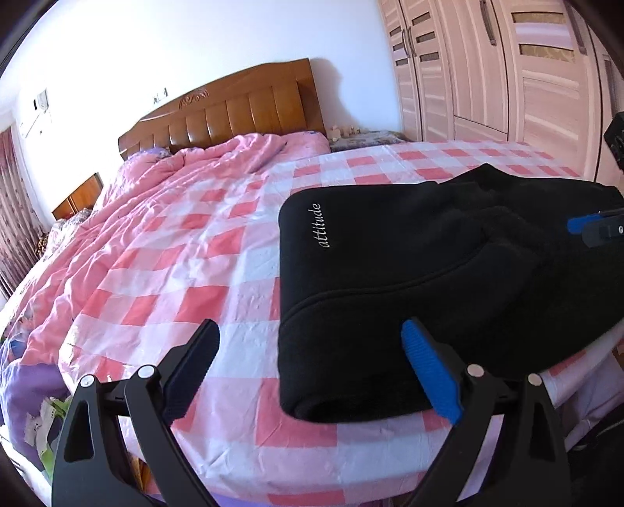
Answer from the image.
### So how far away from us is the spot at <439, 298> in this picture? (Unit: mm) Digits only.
126

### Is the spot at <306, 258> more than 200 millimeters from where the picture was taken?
no

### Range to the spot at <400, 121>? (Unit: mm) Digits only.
1587

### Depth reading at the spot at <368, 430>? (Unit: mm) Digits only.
123

